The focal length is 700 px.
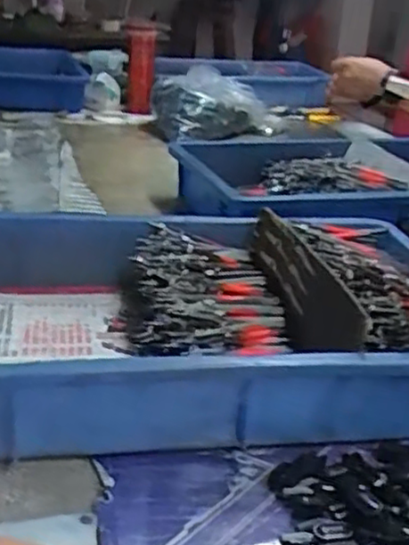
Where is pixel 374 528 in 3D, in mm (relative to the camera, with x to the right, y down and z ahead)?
(100, 150, 401)

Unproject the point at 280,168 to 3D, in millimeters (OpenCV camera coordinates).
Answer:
(109, -148, 1008)

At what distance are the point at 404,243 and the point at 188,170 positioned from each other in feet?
1.07

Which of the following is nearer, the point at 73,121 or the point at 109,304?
the point at 109,304

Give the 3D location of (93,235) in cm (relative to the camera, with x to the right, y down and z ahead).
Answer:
(-11.1, -3.7, 70.1)

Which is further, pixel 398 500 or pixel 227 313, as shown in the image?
pixel 227 313

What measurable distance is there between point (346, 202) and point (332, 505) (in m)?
0.45

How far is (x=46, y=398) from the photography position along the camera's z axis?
42.7 cm

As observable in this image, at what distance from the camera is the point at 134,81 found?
1.53 meters

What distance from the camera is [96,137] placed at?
1425mm

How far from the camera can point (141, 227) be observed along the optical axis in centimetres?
67.9

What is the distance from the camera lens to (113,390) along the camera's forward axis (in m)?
0.43

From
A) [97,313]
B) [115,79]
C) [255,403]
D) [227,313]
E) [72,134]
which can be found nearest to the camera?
[255,403]

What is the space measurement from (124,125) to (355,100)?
1.600 feet

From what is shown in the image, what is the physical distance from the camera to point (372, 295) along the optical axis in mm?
531

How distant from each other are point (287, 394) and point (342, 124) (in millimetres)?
1114

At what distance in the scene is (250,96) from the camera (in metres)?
1.41

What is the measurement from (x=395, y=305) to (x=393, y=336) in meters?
0.05

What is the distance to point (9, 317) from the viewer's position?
628mm

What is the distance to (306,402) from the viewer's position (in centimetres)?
47.1

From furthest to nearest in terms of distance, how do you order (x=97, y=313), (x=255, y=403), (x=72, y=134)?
(x=72, y=134), (x=97, y=313), (x=255, y=403)

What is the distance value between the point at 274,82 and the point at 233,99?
366mm

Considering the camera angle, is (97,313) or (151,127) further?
(151,127)
